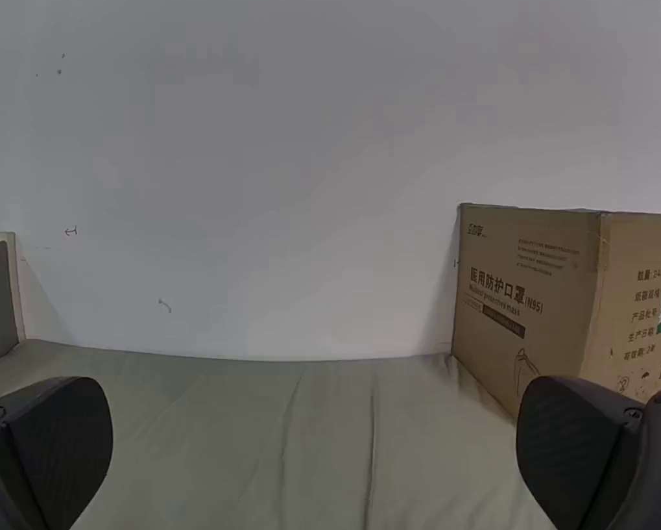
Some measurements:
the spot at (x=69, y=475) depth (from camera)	2.5 inches
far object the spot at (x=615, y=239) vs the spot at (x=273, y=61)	the spot at (x=273, y=61)
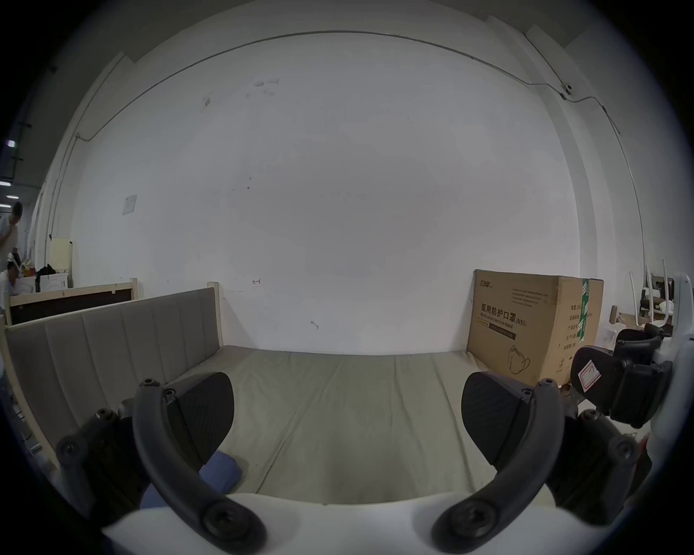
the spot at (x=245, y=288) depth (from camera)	42.2 inches
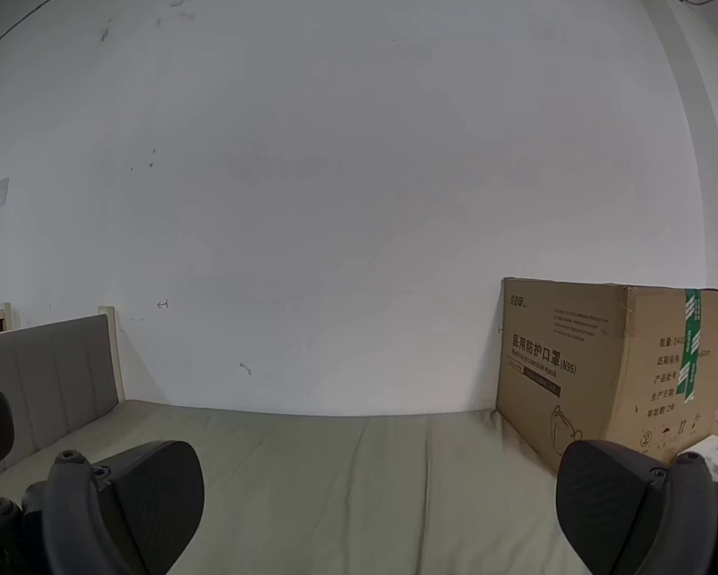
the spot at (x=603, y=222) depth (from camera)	41.6 inches
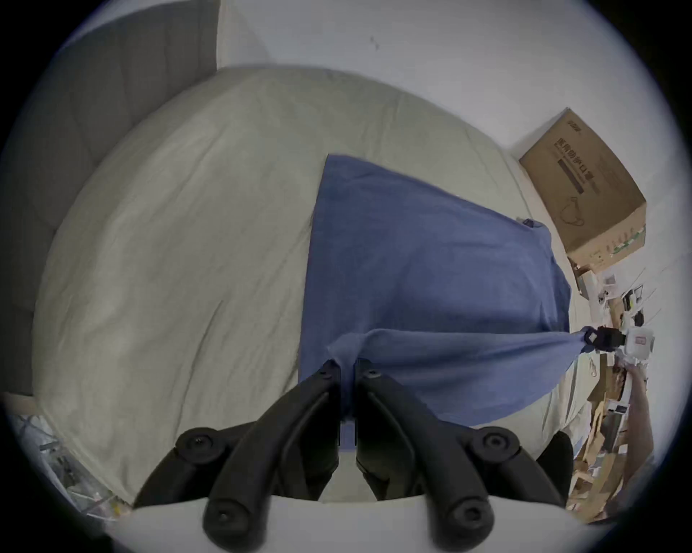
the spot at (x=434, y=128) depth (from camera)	17.3 inches
